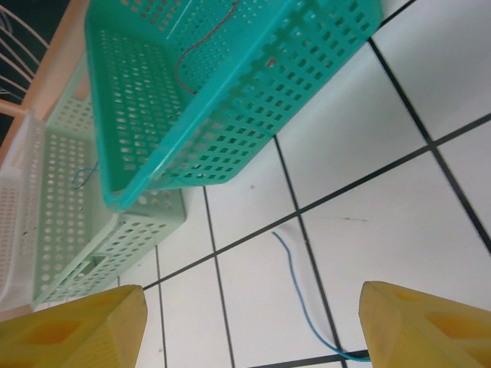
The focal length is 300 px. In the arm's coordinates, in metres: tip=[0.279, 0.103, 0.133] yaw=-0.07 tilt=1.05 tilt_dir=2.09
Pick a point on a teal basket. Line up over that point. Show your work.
Teal basket: at (166, 137)
Where the gripper would land: (397, 294)
Gap right in the image ≈ -0.081 m
Gap up in the image ≈ 0.093 m
Image right, in the arm's axes = (cos(yaw), sin(yaw)) = (cos(-0.07), sin(-0.07)) = (0.998, -0.070)
Image up, in the arm's axes = (-sin(yaw), cos(yaw)) = (0.070, 0.998)
Move = gap right × image right + gap up × image up = -0.081 × (0.998, -0.070) + 0.093 × (0.070, 0.998) = (-0.074, 0.098) m
New position = tip + move = (0.279, 0.103) + (-0.074, 0.098) = (0.205, 0.201) m
Distance to move = √((-0.074)² + 0.098²) = 0.123 m
Lined up already (within 0.02 m)? 0.123 ≥ 0.02, so no
